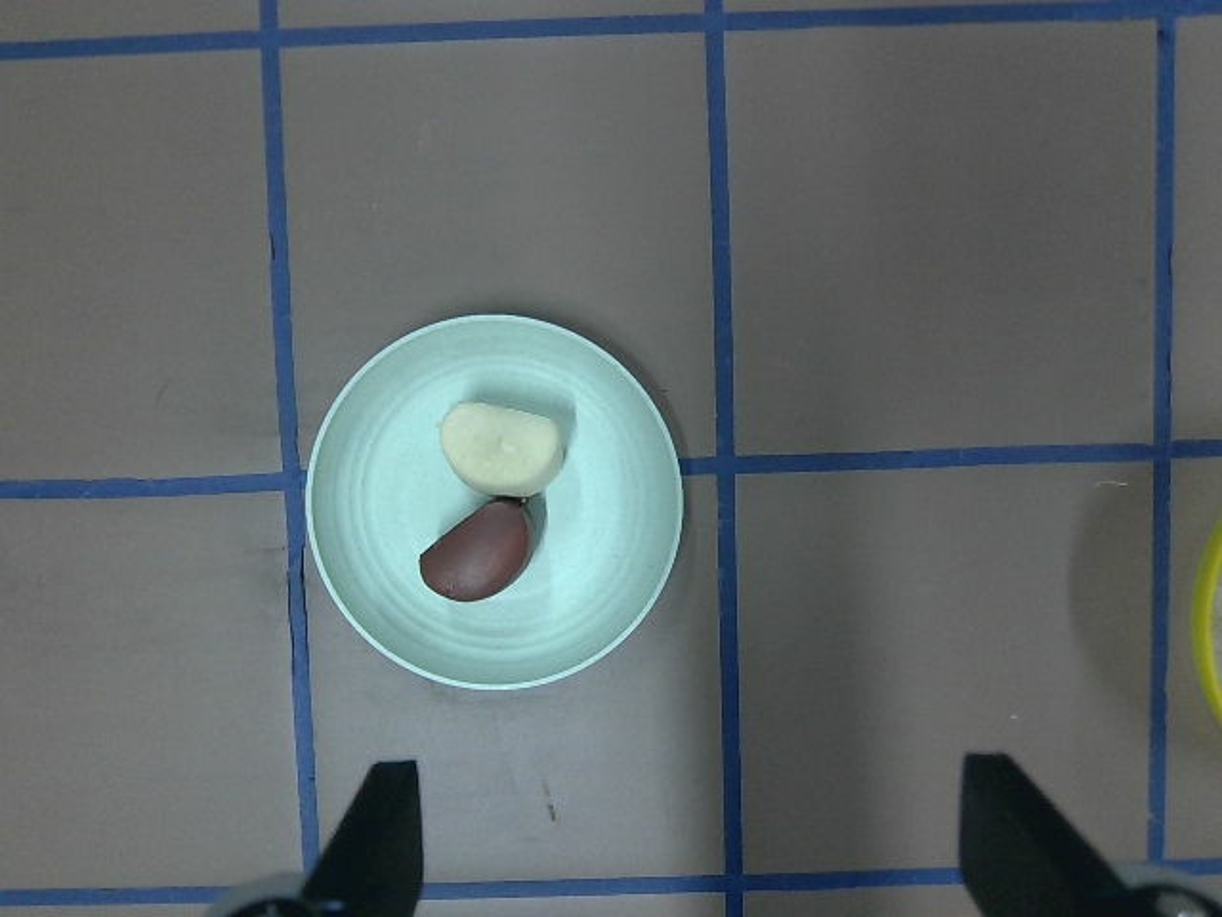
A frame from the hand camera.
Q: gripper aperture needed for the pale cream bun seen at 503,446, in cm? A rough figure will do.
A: roughly 6 cm
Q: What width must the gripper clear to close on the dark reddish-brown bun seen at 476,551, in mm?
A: roughly 39 mm
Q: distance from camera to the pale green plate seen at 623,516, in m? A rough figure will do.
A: roughly 0.49 m
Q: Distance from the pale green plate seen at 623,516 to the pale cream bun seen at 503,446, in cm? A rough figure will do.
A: roughly 8 cm
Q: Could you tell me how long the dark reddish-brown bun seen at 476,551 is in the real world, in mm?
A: roughly 60 mm
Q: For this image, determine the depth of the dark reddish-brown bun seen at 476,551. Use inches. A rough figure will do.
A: roughly 18 in
